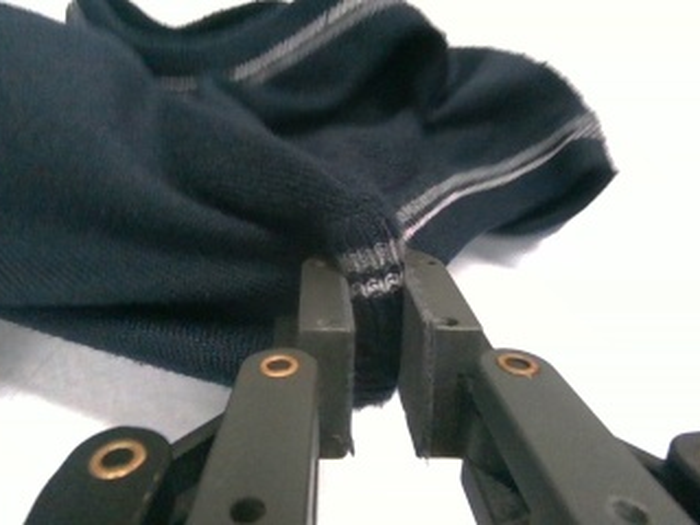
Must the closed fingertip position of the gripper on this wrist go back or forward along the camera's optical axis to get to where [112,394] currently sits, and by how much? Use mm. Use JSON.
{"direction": "forward", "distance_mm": 55}

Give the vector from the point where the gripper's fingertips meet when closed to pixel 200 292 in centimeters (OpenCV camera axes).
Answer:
(-3.9, 0.1, 0.0)

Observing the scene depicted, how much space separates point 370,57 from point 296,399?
0.176 meters

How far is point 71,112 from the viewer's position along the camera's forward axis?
128 mm

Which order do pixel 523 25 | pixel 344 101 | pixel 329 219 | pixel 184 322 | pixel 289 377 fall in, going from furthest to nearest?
pixel 523 25
pixel 344 101
pixel 184 322
pixel 329 219
pixel 289 377

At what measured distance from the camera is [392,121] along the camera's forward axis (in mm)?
204

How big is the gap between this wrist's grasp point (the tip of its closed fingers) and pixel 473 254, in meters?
0.116

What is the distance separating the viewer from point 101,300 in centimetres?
11.3

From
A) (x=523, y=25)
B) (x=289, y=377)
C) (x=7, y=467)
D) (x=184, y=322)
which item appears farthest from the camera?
(x=523, y=25)

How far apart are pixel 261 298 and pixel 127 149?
2.27 inches

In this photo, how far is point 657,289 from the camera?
215mm

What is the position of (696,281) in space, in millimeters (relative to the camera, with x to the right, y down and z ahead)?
(155, 8, 220)

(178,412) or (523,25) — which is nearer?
(178,412)

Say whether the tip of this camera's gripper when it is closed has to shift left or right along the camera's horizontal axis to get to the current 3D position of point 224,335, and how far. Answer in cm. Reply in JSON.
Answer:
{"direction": "left", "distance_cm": 3.4}

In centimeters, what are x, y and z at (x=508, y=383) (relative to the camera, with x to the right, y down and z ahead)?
(2.2, 1.7, 6.7)

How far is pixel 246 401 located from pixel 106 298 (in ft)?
0.228

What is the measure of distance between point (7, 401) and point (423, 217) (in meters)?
0.162

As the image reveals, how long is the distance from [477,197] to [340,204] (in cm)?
9.6

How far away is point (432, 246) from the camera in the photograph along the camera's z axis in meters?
0.173

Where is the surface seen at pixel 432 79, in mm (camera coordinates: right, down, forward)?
(35, -79, 207)

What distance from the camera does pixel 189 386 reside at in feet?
0.565

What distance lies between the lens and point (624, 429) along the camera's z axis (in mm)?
180

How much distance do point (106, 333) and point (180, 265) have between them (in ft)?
0.100

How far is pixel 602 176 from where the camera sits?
7.58 inches

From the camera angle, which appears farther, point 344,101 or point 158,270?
point 344,101

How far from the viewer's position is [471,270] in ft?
0.692

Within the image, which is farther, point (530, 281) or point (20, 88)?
point (530, 281)
